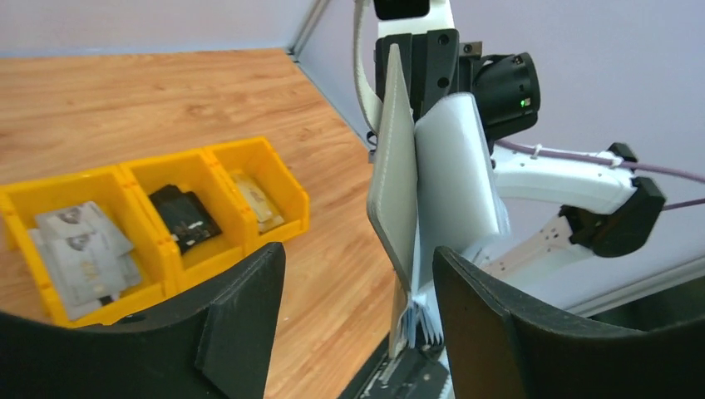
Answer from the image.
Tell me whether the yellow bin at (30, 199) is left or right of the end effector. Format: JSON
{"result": "left"}
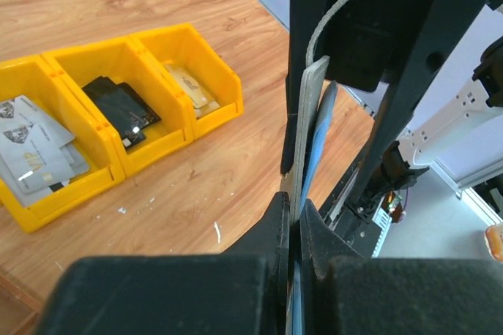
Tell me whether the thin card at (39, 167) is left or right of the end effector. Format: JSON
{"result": "left"}
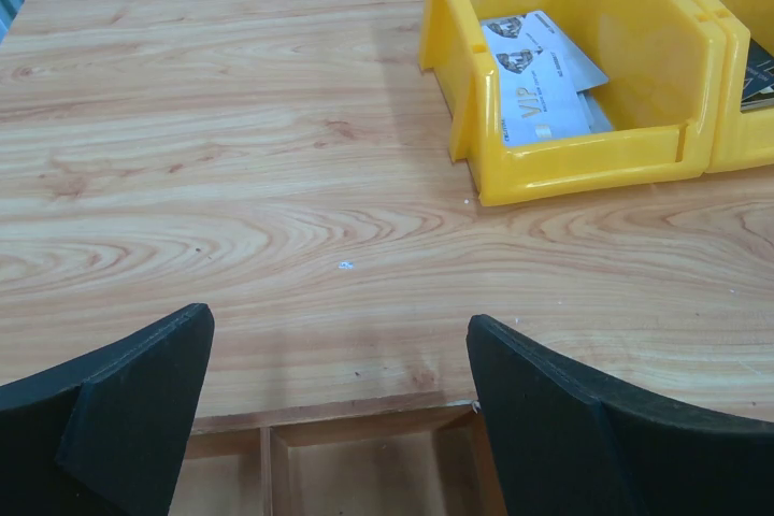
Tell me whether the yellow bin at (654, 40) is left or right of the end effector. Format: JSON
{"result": "right"}
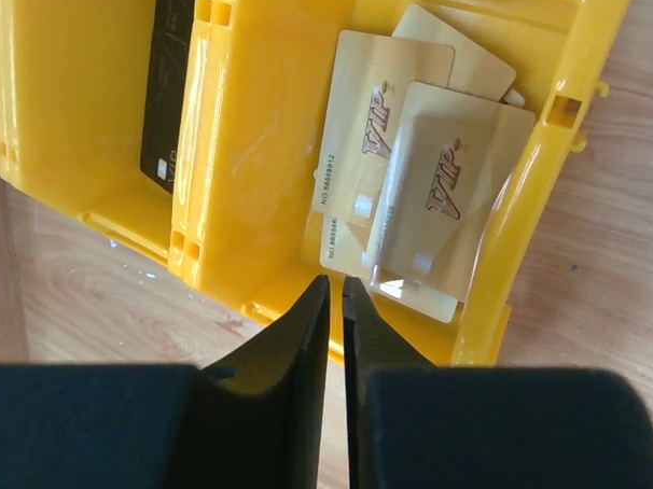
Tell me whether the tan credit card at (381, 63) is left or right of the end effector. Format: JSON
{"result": "right"}
